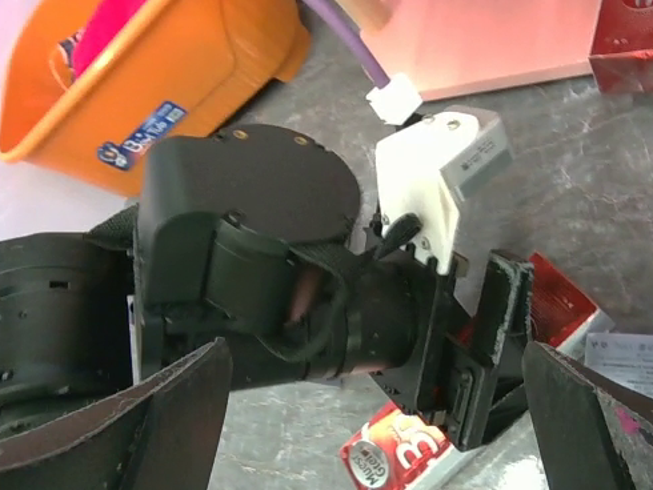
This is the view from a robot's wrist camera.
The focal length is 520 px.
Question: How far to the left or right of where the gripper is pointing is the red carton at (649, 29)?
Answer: right 155 millimeters

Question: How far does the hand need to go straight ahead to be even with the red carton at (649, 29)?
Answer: approximately 218 millimeters

